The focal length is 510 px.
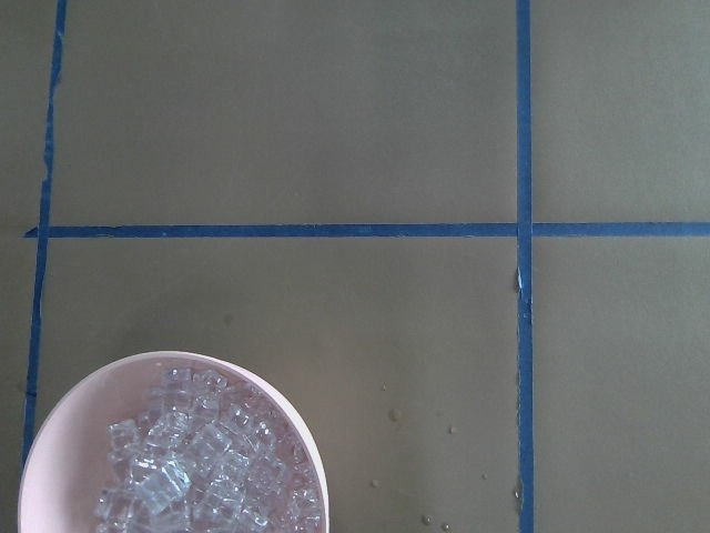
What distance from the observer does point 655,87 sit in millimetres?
385

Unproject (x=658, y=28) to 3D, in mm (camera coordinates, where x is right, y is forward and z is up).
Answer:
(230, 388, 180)

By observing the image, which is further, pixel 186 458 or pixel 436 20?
pixel 436 20

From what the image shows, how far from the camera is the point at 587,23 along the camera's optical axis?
0.396 meters

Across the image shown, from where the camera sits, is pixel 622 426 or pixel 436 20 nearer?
pixel 622 426

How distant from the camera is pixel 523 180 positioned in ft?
1.289

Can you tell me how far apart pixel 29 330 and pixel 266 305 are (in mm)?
214

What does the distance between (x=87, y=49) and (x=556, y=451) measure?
1.688 feet

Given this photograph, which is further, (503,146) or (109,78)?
(109,78)

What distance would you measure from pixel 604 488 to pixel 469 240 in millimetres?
202

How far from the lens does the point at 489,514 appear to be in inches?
14.82

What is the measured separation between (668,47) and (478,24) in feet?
0.469

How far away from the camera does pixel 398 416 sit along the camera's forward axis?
0.391 m

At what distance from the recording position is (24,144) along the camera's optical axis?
45.9 centimetres

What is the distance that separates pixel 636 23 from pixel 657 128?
0.083m

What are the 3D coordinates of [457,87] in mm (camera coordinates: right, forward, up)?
(80, 406, 141)

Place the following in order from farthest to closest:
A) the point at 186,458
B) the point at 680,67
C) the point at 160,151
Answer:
the point at 160,151 > the point at 680,67 > the point at 186,458

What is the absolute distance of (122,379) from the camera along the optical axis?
34.8 cm

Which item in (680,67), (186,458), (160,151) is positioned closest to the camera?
(186,458)

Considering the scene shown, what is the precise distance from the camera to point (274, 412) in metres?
0.366

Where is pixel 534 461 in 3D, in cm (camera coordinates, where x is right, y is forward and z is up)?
(13.0, 37.5, -14.4)

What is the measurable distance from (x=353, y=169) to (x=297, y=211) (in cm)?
5.6

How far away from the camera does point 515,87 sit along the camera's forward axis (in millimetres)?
400
